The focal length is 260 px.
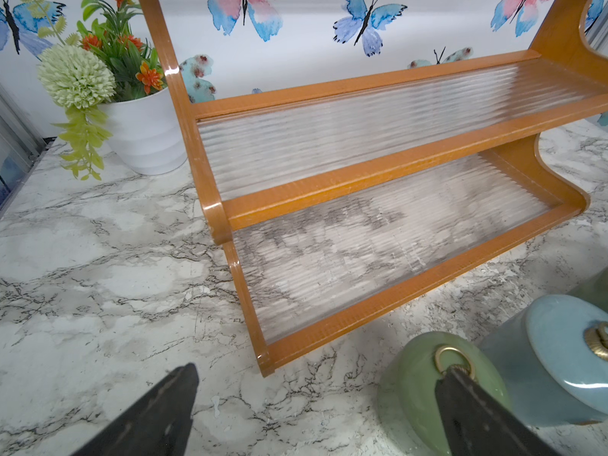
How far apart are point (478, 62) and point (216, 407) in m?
0.457

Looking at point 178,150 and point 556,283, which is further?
point 178,150

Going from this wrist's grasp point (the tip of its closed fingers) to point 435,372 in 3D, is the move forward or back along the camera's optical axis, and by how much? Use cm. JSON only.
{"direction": "forward", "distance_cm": 7.0}

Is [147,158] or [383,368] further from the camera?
[147,158]

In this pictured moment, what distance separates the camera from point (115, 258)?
317 mm

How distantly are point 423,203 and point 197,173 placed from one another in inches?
13.26

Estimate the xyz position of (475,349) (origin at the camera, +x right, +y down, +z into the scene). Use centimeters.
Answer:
(12.4, 8.2, 17.7)

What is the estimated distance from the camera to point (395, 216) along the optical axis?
14.30 inches

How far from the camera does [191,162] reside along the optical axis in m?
0.151

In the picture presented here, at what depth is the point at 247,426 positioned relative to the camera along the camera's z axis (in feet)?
0.702

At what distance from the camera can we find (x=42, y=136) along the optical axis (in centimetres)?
48.6

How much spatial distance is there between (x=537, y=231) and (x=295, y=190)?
35.1 cm

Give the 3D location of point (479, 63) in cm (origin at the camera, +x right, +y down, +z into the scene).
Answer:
(22.0, -19.2, 31.3)

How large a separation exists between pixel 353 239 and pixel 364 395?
167 mm

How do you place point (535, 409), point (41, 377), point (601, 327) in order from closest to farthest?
point (601, 327)
point (535, 409)
point (41, 377)

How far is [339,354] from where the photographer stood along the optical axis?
0.249 meters

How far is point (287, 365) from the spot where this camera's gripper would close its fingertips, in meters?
0.166

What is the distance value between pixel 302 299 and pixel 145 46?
0.369 metres

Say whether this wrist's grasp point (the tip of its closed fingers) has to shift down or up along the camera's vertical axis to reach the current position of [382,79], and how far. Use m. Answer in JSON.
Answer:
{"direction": "up", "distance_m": 0.201}

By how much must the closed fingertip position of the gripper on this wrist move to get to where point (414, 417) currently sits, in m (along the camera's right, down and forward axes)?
(0.066, 0.061, 0.064)

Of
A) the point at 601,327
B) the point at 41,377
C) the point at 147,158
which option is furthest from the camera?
the point at 147,158

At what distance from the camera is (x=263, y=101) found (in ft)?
0.777

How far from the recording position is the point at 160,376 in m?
0.237

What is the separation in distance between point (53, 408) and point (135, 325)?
3.06 inches

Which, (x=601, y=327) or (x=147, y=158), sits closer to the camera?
(x=601, y=327)

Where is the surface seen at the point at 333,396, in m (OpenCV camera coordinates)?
(0.027, 0.142, 0.227)

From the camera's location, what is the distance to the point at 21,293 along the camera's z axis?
0.288 m
